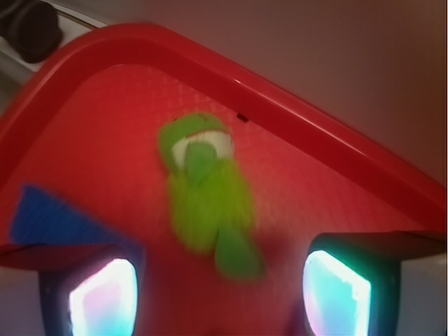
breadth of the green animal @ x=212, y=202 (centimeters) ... 3.3
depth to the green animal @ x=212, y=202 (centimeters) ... 8.9
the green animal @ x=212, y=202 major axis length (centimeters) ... 6.7
